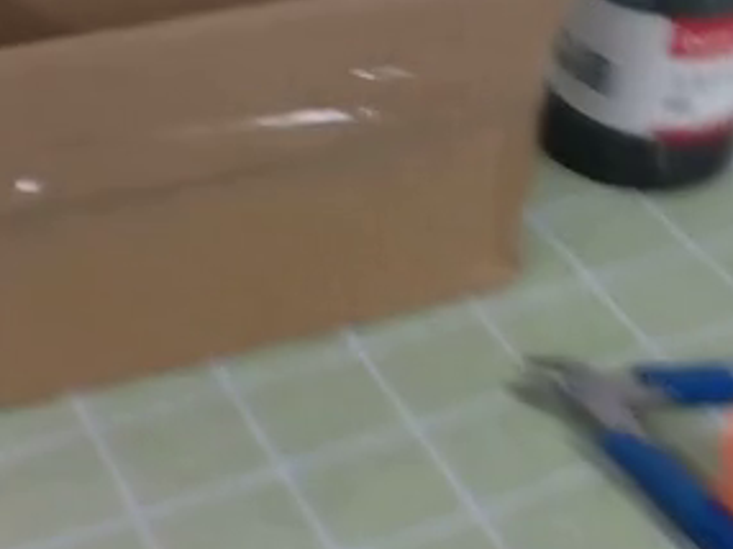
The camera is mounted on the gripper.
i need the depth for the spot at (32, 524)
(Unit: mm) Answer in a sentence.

The depth at the spot at (32, 524) is 470 mm.

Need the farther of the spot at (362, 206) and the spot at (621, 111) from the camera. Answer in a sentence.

Comparing the spot at (621, 111) and the spot at (362, 206), the more distant object is the spot at (621, 111).

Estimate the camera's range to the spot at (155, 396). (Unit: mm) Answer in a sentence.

From the lens, the spot at (155, 396) is about 514 mm away.

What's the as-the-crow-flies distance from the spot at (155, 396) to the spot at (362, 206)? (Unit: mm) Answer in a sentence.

Measured point to point, the spot at (155, 396) and the spot at (362, 206) are 94 mm apart.

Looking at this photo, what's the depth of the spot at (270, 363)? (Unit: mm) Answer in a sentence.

The camera's distance to the spot at (270, 363) comes out to 528 mm.

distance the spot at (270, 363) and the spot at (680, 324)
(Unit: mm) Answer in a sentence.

The spot at (270, 363) and the spot at (680, 324) sit about 146 mm from each other.

